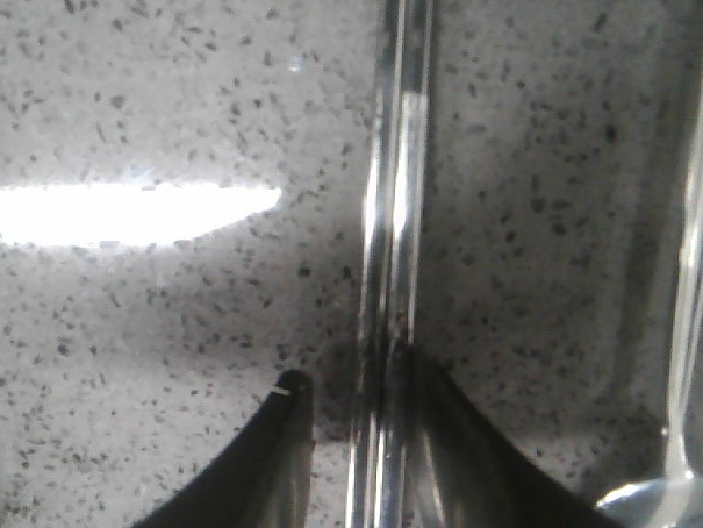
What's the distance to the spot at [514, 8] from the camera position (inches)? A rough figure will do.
Its depth is about 4 in.
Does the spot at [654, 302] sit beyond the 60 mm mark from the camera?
Yes
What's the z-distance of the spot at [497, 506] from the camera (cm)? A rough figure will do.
That's 7 cm.
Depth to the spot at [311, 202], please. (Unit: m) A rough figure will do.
0.12 m from the camera.
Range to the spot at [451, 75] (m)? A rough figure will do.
It's roughly 0.11 m from the lens.
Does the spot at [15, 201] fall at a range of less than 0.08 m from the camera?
No
